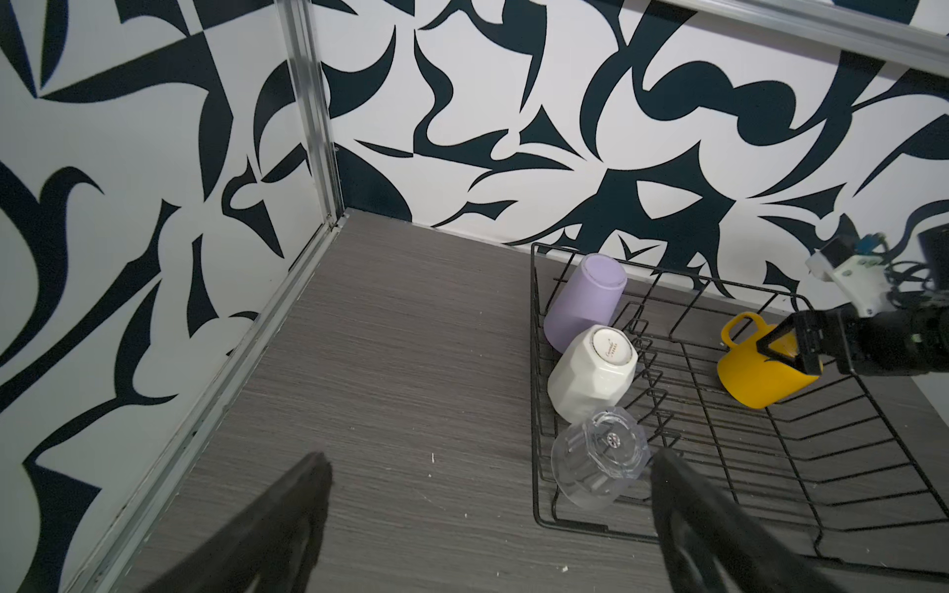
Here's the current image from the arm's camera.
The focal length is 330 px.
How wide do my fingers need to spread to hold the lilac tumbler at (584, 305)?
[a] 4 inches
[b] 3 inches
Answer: [b] 3 inches
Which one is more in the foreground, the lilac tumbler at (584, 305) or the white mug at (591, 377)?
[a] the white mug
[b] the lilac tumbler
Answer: [a] the white mug
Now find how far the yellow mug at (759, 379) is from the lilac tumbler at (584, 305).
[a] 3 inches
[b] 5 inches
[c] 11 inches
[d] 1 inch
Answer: [c] 11 inches
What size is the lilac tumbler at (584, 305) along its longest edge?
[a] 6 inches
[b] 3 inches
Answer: [a] 6 inches
